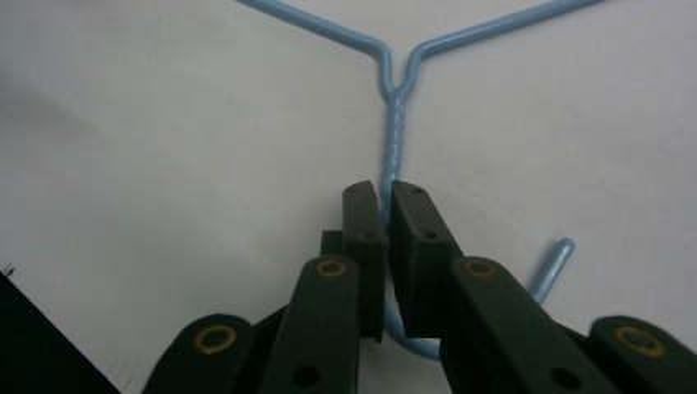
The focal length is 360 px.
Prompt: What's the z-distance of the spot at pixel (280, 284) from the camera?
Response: about 10.9 cm

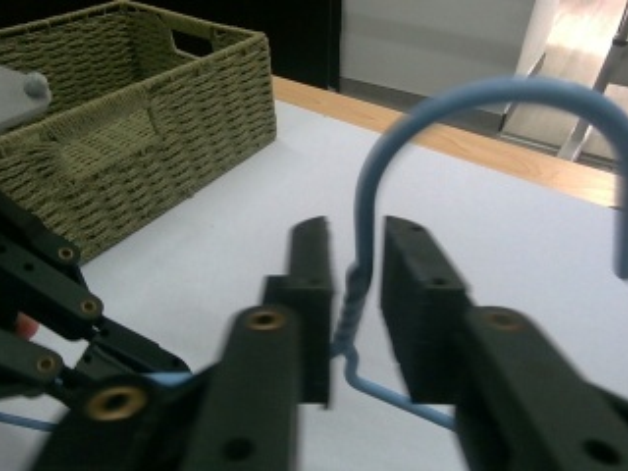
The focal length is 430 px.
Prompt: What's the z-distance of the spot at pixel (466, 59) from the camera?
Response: about 168.9 cm

